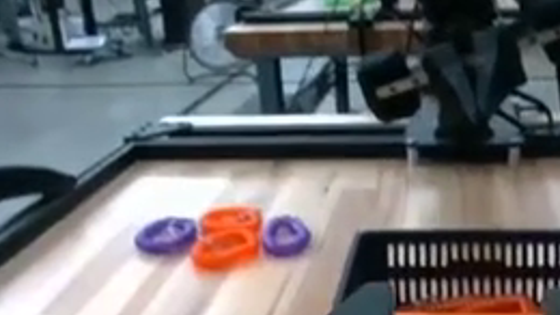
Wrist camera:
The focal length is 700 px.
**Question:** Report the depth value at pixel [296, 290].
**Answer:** Roughly 20.0 inches from the viewpoint.

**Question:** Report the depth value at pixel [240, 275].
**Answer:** Roughly 21.4 inches from the viewpoint.

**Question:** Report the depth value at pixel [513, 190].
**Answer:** Roughly 25.8 inches from the viewpoint.

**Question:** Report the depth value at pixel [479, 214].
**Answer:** Roughly 24.0 inches from the viewpoint.

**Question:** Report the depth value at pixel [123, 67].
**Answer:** Roughly 183.0 inches from the viewpoint.

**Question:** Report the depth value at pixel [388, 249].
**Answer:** Roughly 18.0 inches from the viewpoint.

